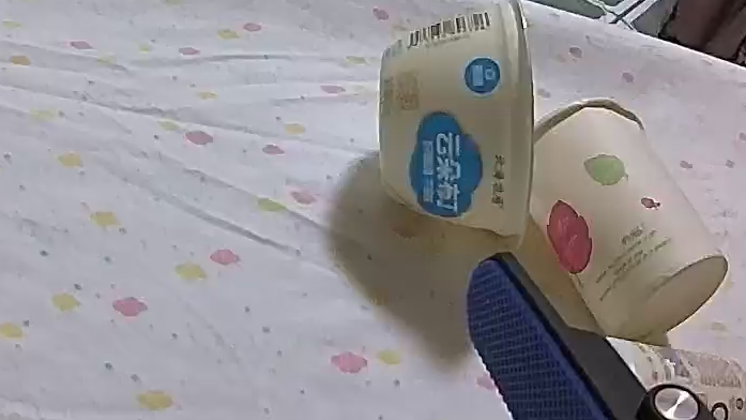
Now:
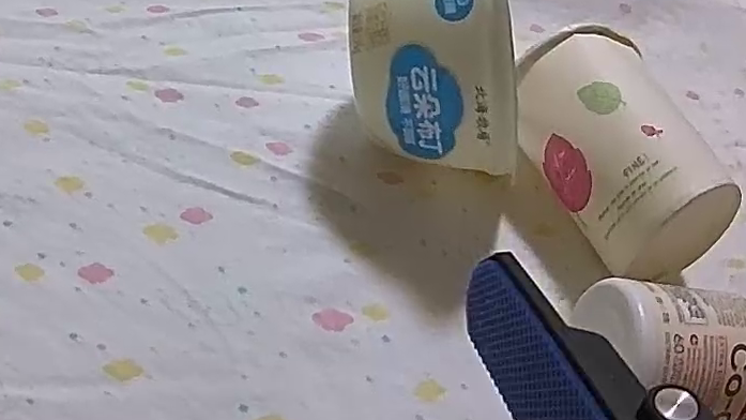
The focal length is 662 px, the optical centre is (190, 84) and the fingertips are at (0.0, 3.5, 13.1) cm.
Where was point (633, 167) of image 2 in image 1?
[631, 236]
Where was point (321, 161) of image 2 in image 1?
[341, 211]
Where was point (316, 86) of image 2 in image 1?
[337, 138]
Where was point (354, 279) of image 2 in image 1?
[370, 325]
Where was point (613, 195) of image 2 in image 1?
[611, 260]
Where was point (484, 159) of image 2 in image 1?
[495, 220]
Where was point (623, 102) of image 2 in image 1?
[625, 175]
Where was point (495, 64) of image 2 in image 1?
[514, 136]
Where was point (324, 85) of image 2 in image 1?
[345, 137]
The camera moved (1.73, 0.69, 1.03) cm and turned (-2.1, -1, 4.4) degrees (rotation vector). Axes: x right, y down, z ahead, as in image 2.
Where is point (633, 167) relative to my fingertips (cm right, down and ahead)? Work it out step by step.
Match in image 1: (631, 236)
Lens distortion: too large to triangulate
Depth ≈ 17.2 cm
Right of the camera ≈ 13.8 cm
Down from the camera ≈ 2.6 cm
Offset = (right, down, depth) - fingertips = (13.8, 2.6, 17.2) - (0.0, 3.5, 13.1) = (13.8, -0.9, 4.1) cm
Would the fingertips close on that exact spot? no
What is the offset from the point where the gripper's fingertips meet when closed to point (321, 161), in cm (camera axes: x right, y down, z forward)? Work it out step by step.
Match in image 1: (341, 211)
Lens distortion: too large to triangulate
Depth ≈ 23.1 cm
Right of the camera = (x - centre x) * depth / focal length = (321 - 190) * 23.1 / 662 = 4.6 cm
Down from the camera = (y - centre y) * depth / focal length = (161 - 84) * 23.1 / 662 = 2.7 cm
Offset = (right, down, depth) - fingertips = (4.6, 2.7, 23.1) - (0.0, 3.5, 13.1) = (4.6, -0.8, 10.0) cm
Would the fingertips close on that exact spot? no
